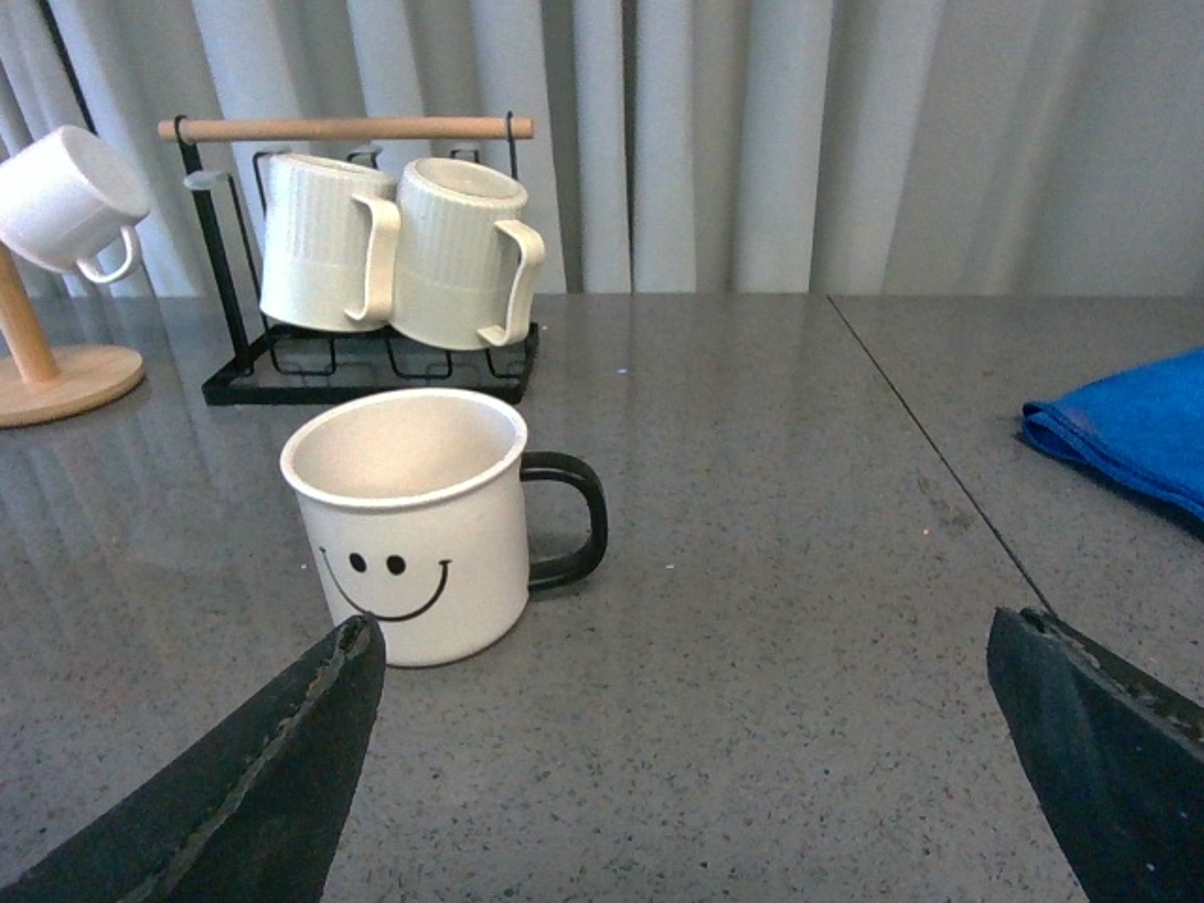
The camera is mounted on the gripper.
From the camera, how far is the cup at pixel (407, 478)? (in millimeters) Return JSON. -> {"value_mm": 345}
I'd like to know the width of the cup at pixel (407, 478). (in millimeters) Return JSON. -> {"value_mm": 113}
